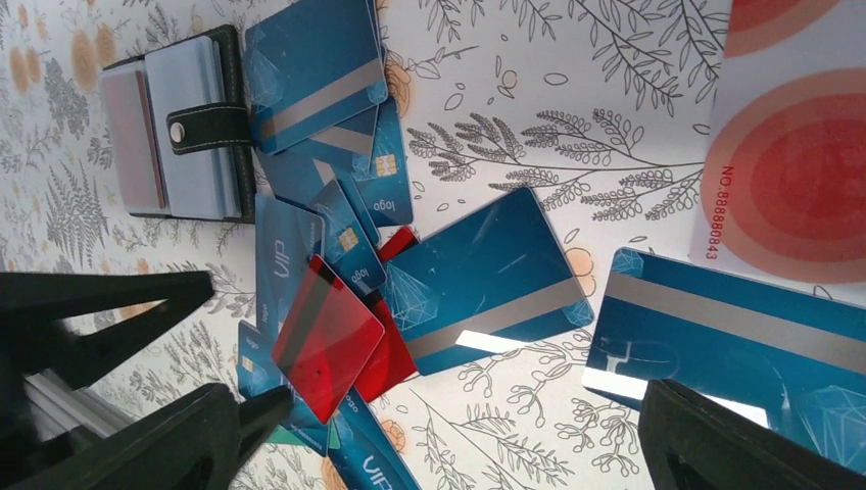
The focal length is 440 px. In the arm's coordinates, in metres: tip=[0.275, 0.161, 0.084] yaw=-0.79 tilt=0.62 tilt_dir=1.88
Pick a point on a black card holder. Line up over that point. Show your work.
Black card holder: at (211, 125)
Spot straight below the gripper: (560, 310)
Error right in the picture ~ -0.168 m
Error up in the picture ~ 0.075 m
Picture right, in the arm's axes = (cos(yaw), sin(yaw)) = (cos(-0.79), sin(-0.79)) = (0.704, -0.710)
Picture up, in the arm's axes = (-sin(yaw), cos(yaw)) = (0.710, 0.704)
Move = error right * picture right + error up * picture up = -0.168 * (0.704, -0.710) + 0.075 * (0.710, 0.704) = (-0.065, 0.172) m
Goal = tip + move = (0.275, 0.161) + (-0.065, 0.172) = (0.210, 0.333) m
Length of the move = sqrt((-0.065)**2 + 0.172**2) = 0.184 m
Lined up before moving (within 0.02 m)? 0.184 >= 0.02, so no
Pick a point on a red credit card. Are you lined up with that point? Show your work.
Red credit card: at (329, 337)
Spot straight below the gripper: (560, 310)
Error right in the picture ~ -0.118 m
Error up in the picture ~ -0.034 m
Picture right, in the arm's axes = (cos(yaw), sin(yaw)) = (cos(-0.79), sin(-0.79)) = (0.704, -0.710)
Picture up, in the arm's axes = (-sin(yaw), cos(yaw)) = (0.710, 0.704)
Move = error right * picture right + error up * picture up = -0.118 * (0.704, -0.710) + (-0.034) * (0.710, 0.704) = (-0.107, 0.060) m
Goal = tip + move = (0.275, 0.161) + (-0.107, 0.060) = (0.168, 0.221) m
Length of the move = sqrt((-0.107)**2 + 0.060**2) = 0.123 m
Lined up (within 0.02 m)? 0.123 >= 0.02, so no
